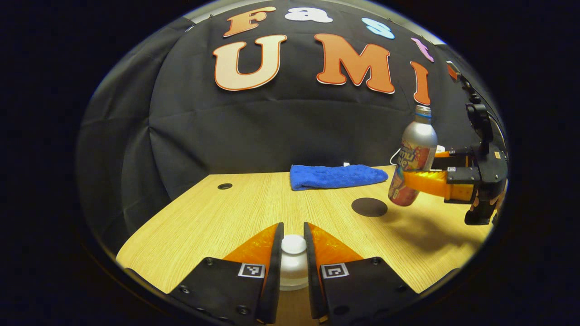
Pixel <373, 109> or the pale wooden counter @ <218, 221>, which one's closer? Answer in JSON. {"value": "pale wooden counter @ <218, 221>"}
The small white ceramic teacup lid @ <293, 257> is how far from the camera? In mm, please. Answer in JSON. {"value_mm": 91}
Going by depth from the camera, is pixel <378, 74> the nearer one relative to the round dark coaster @ <369, 207>? Answer in JSON. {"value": false}
Quick one: depth of pixel <365, 83>? In mm, please. Answer in JSON. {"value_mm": 455}
Looking at this photo, is pixel <181, 241> or pixel <374, 147> farther from where the picture was taken? Answer in JSON. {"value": "pixel <374, 147>"}
